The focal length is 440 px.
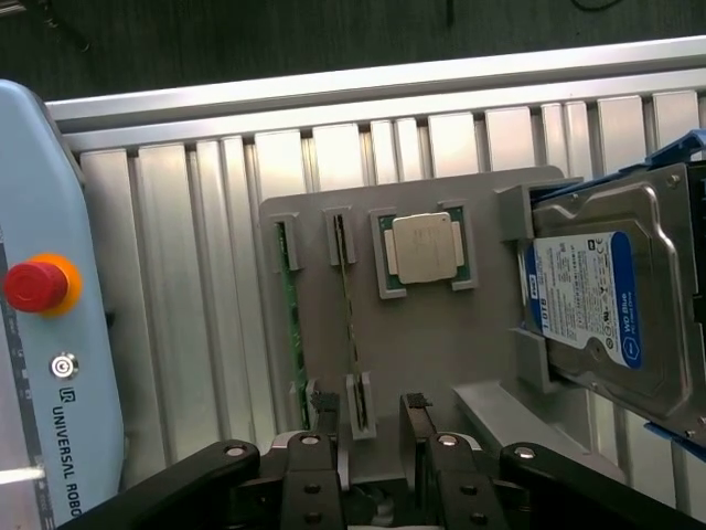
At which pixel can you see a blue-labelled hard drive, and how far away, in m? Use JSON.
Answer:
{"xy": [597, 287], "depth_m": 0.201}

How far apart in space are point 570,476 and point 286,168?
252mm

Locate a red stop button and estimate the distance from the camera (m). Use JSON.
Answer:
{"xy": [39, 285], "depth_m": 0.238}

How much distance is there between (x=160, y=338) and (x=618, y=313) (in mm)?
274

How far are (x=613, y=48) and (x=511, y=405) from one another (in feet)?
0.839

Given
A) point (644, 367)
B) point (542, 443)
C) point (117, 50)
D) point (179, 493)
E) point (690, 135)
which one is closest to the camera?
point (179, 493)

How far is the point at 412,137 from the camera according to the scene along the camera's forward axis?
299 millimetres

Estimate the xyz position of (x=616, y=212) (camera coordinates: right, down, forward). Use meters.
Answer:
(0.112, -0.024, 0.182)

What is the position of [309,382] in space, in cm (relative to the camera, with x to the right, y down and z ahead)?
(-2.8, 7.5, 28.8)

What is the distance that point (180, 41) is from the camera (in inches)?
44.45

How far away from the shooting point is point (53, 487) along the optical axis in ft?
0.868

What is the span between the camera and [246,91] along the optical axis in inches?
11.61

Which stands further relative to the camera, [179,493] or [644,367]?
[644,367]

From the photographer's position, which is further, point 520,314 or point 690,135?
point 520,314

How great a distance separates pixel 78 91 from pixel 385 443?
125.2 centimetres

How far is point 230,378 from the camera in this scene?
30.0 cm

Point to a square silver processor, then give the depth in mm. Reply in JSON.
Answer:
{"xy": [425, 250], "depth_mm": 278}

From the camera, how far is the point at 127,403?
11.69 inches

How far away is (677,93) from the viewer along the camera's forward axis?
0.303 meters

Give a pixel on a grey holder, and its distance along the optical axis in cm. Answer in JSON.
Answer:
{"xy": [441, 343], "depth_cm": 29.4}

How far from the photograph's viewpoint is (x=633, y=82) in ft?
0.989
